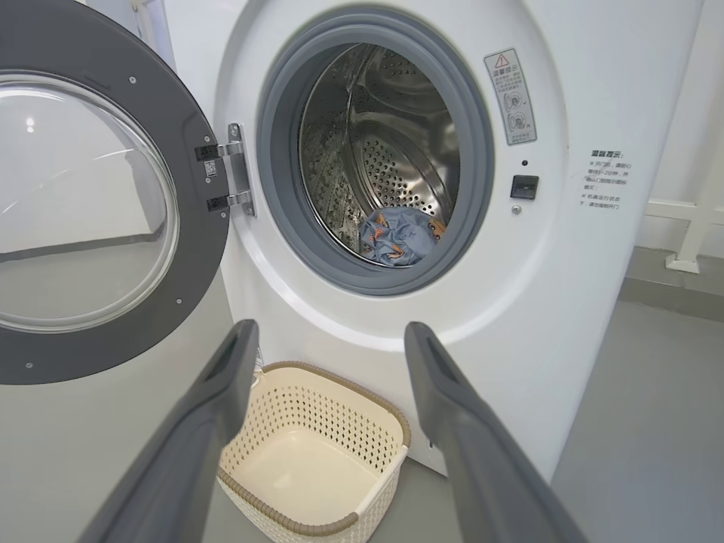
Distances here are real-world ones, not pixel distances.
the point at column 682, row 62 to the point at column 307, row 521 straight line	62 cm.
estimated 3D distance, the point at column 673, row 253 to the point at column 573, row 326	85 cm.
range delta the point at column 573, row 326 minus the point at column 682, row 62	11 cm.
